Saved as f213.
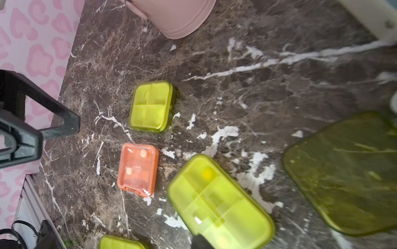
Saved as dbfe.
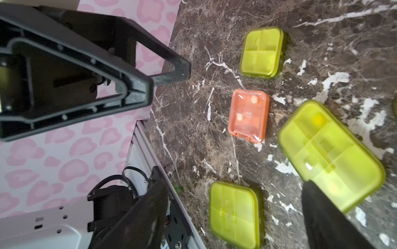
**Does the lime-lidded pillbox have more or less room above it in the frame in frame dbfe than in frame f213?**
Less.

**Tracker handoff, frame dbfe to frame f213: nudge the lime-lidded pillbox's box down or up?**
Down.

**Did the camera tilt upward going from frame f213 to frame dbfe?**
No.

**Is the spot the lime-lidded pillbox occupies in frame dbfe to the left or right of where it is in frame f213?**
Right.

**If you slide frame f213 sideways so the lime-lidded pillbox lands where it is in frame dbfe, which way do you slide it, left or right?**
Right.

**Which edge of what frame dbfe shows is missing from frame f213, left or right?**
Left.

